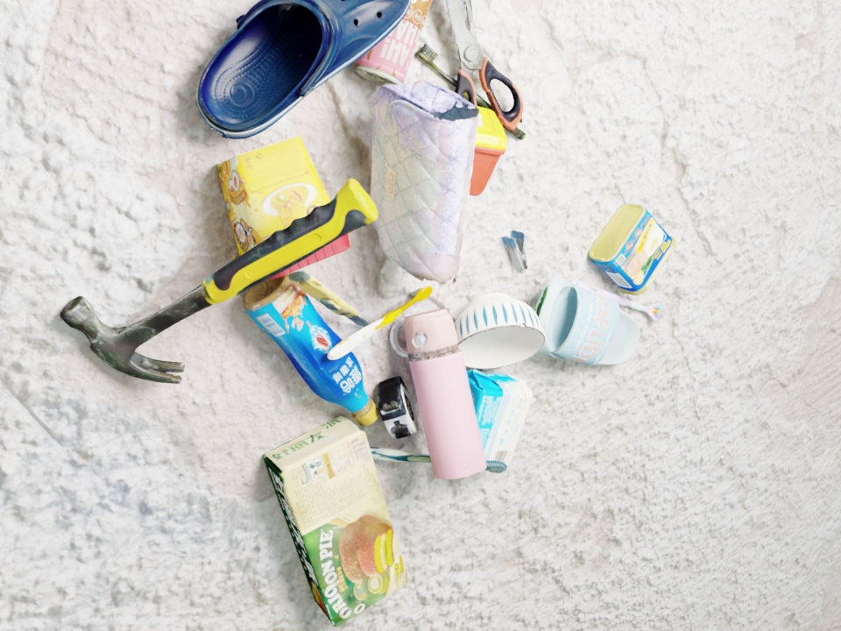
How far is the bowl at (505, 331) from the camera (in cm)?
101.2
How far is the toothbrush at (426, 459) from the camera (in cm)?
100.9
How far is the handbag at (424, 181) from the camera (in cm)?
85.9
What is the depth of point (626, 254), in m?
1.092
